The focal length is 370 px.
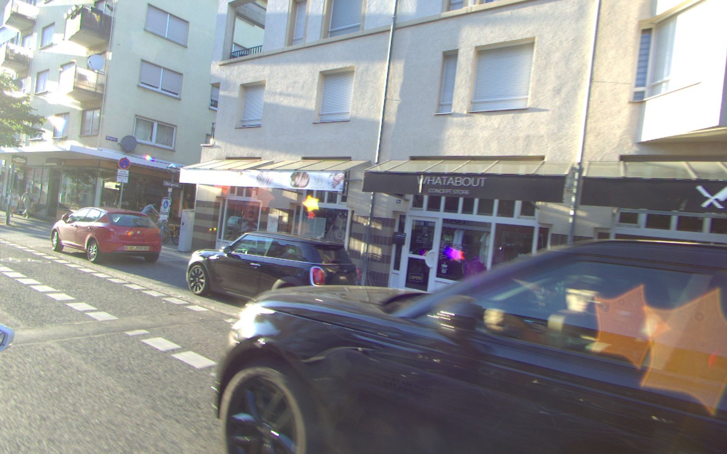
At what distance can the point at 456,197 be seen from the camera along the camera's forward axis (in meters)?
8.24

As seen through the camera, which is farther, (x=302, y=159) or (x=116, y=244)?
(x=302, y=159)

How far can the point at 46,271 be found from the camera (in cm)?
790

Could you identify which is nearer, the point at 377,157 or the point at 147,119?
the point at 377,157

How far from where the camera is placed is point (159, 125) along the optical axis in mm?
22285

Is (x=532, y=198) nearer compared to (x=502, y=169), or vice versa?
(x=532, y=198)

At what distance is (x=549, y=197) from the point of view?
287 inches

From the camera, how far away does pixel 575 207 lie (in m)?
8.01

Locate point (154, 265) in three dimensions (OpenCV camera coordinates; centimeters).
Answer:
(-602, 79, 1067)

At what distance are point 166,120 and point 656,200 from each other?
23.8m

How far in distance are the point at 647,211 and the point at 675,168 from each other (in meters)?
0.92

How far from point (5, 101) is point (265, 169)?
1389cm

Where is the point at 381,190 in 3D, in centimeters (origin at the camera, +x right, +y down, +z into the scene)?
(40, -111, 926)

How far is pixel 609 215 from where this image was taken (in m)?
7.86

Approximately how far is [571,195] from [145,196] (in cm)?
2652

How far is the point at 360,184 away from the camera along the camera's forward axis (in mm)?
11173

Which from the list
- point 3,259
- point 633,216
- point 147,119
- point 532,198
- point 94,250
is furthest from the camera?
point 147,119

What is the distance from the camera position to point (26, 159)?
77.3ft

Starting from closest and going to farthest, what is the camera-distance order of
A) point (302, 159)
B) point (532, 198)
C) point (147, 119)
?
point (532, 198)
point (302, 159)
point (147, 119)

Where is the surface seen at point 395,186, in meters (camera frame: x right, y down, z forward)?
(0.75, -1.18, 9.06)

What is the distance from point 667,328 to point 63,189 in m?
28.6

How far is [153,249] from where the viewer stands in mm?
10510

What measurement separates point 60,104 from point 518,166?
91.0 ft
